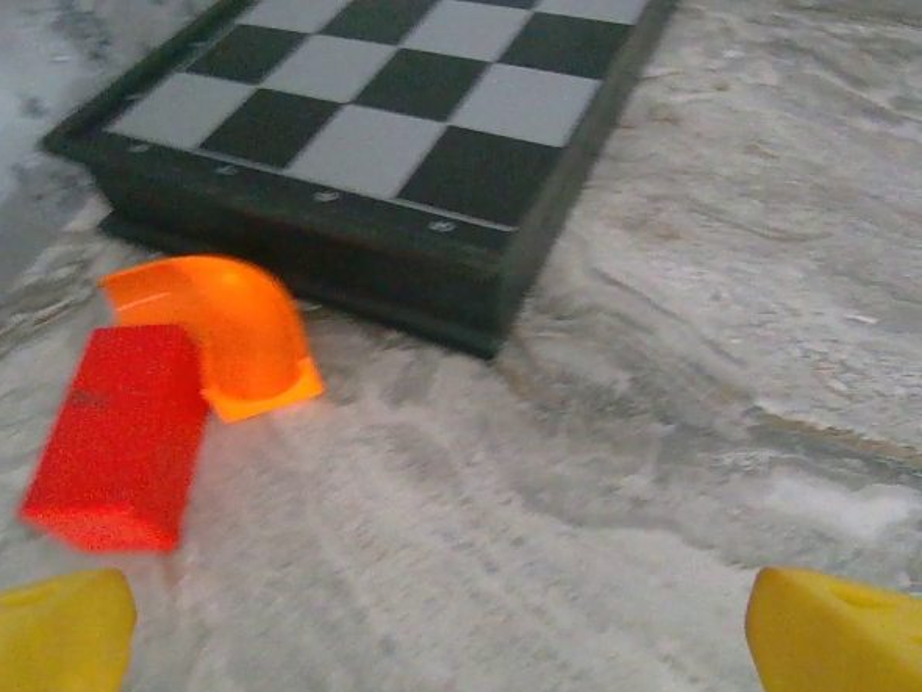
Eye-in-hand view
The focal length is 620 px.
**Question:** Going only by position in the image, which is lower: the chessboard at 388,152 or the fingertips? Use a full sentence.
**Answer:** The fingertips are lower in the image.

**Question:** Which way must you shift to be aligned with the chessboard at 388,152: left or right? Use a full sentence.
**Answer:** To line up with the chessboard at 388,152, the gripper must shift left.

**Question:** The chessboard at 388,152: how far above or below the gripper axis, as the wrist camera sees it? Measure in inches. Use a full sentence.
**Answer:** The up/down offset of the chessboard at 388,152 from the tool axis, in the end effector's frame, is 2 inches up.

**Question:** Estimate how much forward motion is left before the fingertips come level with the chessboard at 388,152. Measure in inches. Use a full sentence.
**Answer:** In the pointing direction, the distance still to close between the jaws and the chessboard at 388,152 is 6 inches.

